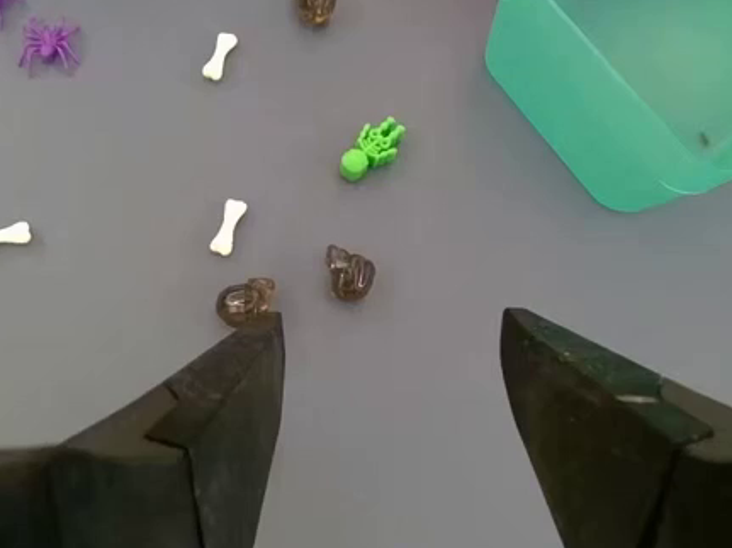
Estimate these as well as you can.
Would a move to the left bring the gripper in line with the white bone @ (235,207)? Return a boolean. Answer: True
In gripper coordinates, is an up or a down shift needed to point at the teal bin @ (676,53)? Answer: Up.
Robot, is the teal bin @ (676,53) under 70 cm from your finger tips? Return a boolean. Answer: True
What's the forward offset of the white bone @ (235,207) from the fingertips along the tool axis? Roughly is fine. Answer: Approx. 0.13 m.
